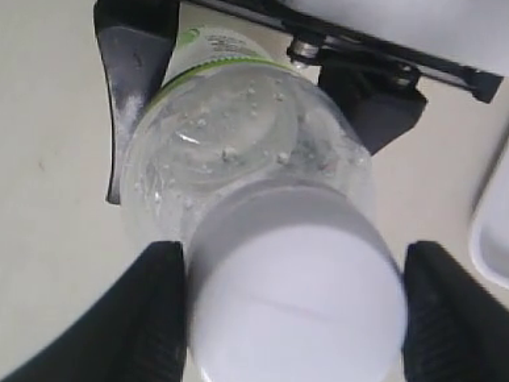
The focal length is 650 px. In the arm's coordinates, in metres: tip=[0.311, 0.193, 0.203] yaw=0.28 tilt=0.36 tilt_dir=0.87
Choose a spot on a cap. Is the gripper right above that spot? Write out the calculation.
Cap: pixel (297, 320)
Where the gripper would land: (296, 292)
Gap right in the image ~ -0.004 m
Gap up in the image ~ 0.001 m
Image right, in the arm's axes = (cos(yaw), sin(yaw)) = (cos(0.28), sin(0.28)) = (0.961, 0.276)
Image up, in the arm's axes = (-sin(yaw), cos(yaw)) = (-0.276, 0.961)
Move = gap right * image right + gap up * image up = -0.004 * (0.961, 0.276) + 0.001 * (-0.276, 0.961) = (-0.004, 0.000) m
Target = tip + move = (0.311, 0.193) + (-0.004, 0.000) = (0.307, 0.193) m
Length of the move = sqrt((-0.004)**2 + 0.000**2) = 0.004 m
Lined up (within 0.02 m)? 0.004 < 0.02, so yes
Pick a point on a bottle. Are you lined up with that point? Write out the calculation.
Bottle: pixel (247, 167)
Where the gripper would land: (296, 292)
Gap right in the image ~ -0.002 m
Gap up in the image ~ 0.016 m
Image right, in the arm's axes = (cos(yaw), sin(yaw)) = (cos(0.28), sin(0.28)) = (0.961, 0.276)
Image up, in the arm's axes = (-sin(yaw), cos(yaw)) = (-0.276, 0.961)
Move = gap right * image right + gap up * image up = -0.002 * (0.961, 0.276) + 0.016 * (-0.276, 0.961) = (-0.006, 0.015) m
Target = tip + move = (0.311, 0.193) + (-0.006, 0.015) = (0.305, 0.208) m
Length of the move = sqrt((-0.006)**2 + 0.015**2) = 0.016 m
Lined up (within 0.02 m)? 0.016 < 0.02, so yes
